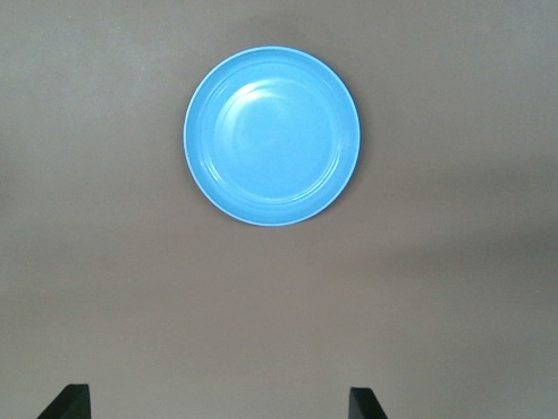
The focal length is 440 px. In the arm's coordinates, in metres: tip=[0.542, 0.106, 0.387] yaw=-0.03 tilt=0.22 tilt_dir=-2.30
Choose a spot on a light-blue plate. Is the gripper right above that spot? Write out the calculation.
Light-blue plate: at (273, 126)
Where the gripper would land: (285, 196)
Error right in the picture ≈ -0.013 m
Error up in the picture ≈ 0.082 m
Picture right, in the arm's axes = (cos(yaw), sin(yaw)) = (cos(-0.03), sin(-0.03)) = (1.000, -0.030)
Picture up, in the arm's axes = (-sin(yaw), cos(yaw)) = (0.030, 1.000)
Move = error right × picture right + error up × picture up = -0.013 × (1.000, -0.030) + 0.082 × (0.030, 1.000) = (-0.011, 0.082) m
Target = tip + move = (0.542, 0.106) + (-0.011, 0.082) = (0.531, 0.188) m
Length of the move = √((-0.011)² + 0.082²) = 0.083 m
Lined up (within 0.02 m)? 0.083 ≥ 0.02, so no
